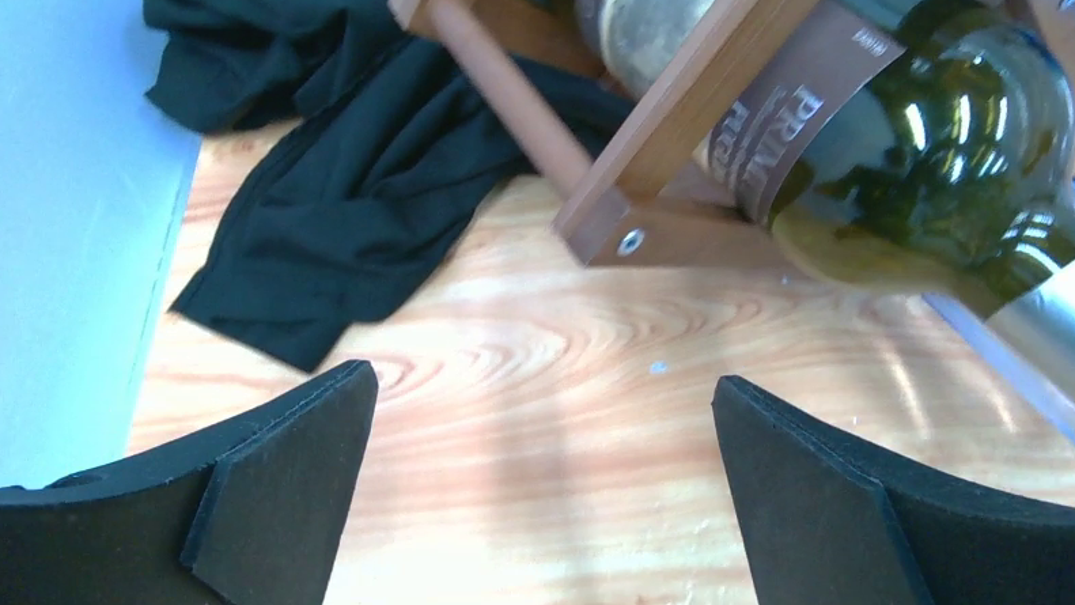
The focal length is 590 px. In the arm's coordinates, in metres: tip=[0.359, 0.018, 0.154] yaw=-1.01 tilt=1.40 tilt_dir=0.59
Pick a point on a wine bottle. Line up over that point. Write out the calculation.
Wine bottle: at (889, 150)
Where the gripper would land: (589, 501)
Error right in the image: about 0.082 m
Error up in the image: about 0.040 m
Image right, in the arm's axes = (cos(yaw), sin(yaw)) = (cos(-1.01), sin(-1.01)) = (0.532, -0.847)
Image up, in the arm's axes = (-sin(yaw), cos(yaw)) = (0.847, 0.532)
Move = error right * image right + error up * image up = 0.082 * (0.532, -0.847) + 0.040 * (0.847, 0.532) = (0.078, -0.048) m
New position = tip + move = (0.359, 0.018) + (0.078, -0.048) = (0.437, -0.030) m
Length of the move = sqrt(0.078^2 + (-0.048)^2) = 0.092 m
Lined up before moving (within 0.02 m)? 0.092 >= 0.02, so no
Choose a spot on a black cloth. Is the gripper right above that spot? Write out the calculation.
Black cloth: at (349, 214)
Where the gripper would land: (589, 501)
Error right in the image: about -0.119 m
Error up in the image: about 0.135 m
Image right, in the arm's axes = (cos(yaw), sin(yaw)) = (cos(-1.01), sin(-1.01)) = (0.532, -0.847)
Image up, in the arm's axes = (-sin(yaw), cos(yaw)) = (0.847, 0.532)
Move = error right * image right + error up * image up = -0.119 * (0.532, -0.847) + 0.135 * (0.847, 0.532) = (0.051, 0.173) m
New position = tip + move = (0.359, 0.018) + (0.051, 0.173) = (0.410, 0.191) m
Length of the move = sqrt(0.051^2 + 0.173^2) = 0.180 m
Lined up (within 0.02 m)? 0.180 >= 0.02, so no
